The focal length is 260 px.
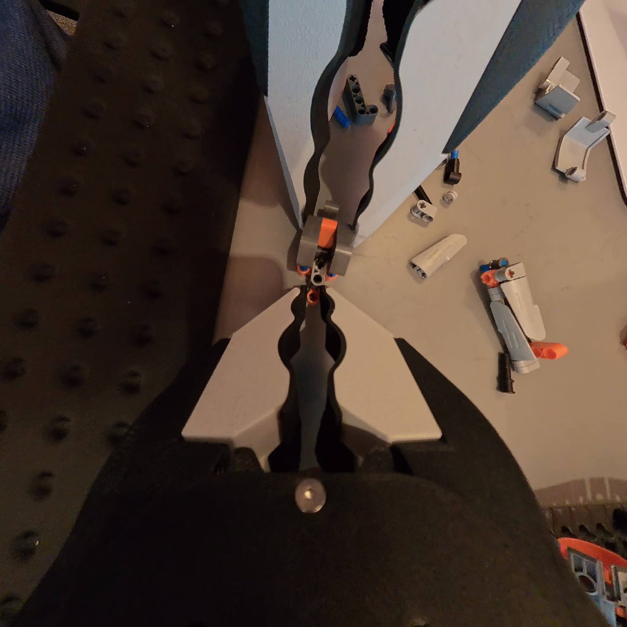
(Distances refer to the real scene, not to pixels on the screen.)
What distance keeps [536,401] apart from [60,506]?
9.90 inches

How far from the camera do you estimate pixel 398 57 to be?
81 millimetres

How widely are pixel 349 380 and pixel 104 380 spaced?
0.361ft

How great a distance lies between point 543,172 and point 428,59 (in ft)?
0.599

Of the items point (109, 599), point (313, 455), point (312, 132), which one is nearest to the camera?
point (109, 599)

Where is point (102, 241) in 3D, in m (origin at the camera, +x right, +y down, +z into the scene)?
(-0.100, -0.034, 0.125)

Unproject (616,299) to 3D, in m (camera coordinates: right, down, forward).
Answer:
(0.215, -0.010, 0.187)

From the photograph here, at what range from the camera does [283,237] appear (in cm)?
16.0

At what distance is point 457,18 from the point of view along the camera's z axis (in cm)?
7.1

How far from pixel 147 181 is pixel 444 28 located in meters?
0.134

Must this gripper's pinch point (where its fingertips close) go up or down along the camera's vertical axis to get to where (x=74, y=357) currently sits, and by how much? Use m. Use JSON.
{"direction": "down", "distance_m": 0.034}

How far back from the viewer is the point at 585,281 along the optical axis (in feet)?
0.611

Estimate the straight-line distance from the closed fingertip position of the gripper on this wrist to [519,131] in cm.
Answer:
20.4

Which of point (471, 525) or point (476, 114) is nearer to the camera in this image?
point (471, 525)

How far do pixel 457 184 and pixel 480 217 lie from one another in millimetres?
28

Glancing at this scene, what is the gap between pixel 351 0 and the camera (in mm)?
75

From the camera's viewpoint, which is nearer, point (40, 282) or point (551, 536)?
point (551, 536)

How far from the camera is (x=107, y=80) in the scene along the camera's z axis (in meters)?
0.137

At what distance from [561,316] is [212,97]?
257mm

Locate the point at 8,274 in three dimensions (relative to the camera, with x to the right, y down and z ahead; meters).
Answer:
(-0.136, -0.018, 0.117)

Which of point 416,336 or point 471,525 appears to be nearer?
point 471,525

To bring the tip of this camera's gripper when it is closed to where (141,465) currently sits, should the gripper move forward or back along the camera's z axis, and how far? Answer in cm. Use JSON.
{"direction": "back", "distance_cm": 9.5}

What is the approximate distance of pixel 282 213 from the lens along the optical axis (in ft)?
0.532

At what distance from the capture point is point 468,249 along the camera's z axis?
0.177 metres

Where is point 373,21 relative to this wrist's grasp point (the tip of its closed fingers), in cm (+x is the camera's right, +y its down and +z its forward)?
(4.4, -20.1, 4.2)

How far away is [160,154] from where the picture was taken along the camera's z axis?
13.5 centimetres

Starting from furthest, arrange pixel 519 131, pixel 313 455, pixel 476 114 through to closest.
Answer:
pixel 519 131 > pixel 313 455 > pixel 476 114
